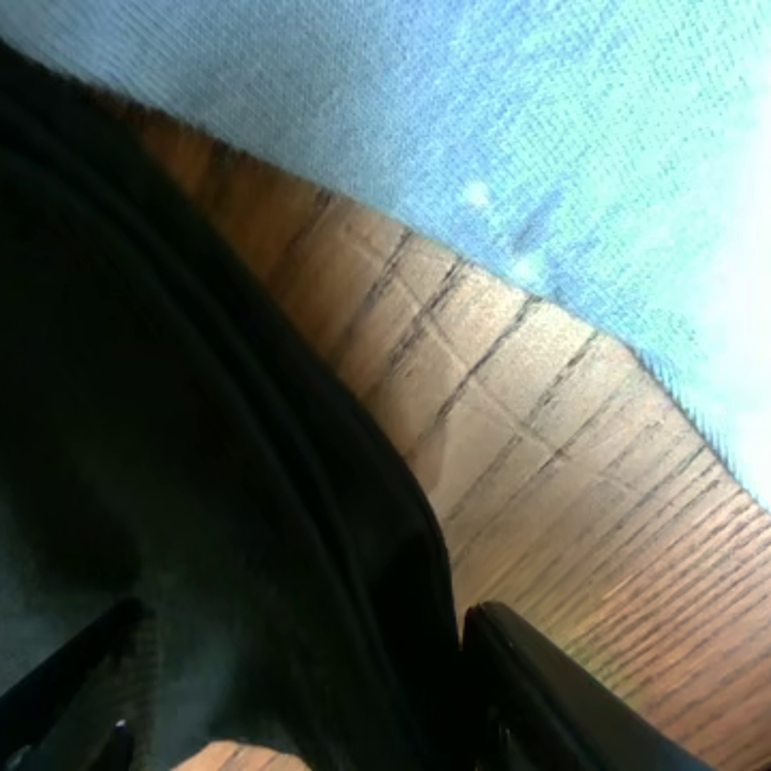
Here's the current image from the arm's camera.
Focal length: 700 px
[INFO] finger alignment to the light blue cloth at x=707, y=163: 47 mm right; 61 mm up
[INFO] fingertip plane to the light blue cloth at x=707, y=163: 12 mm
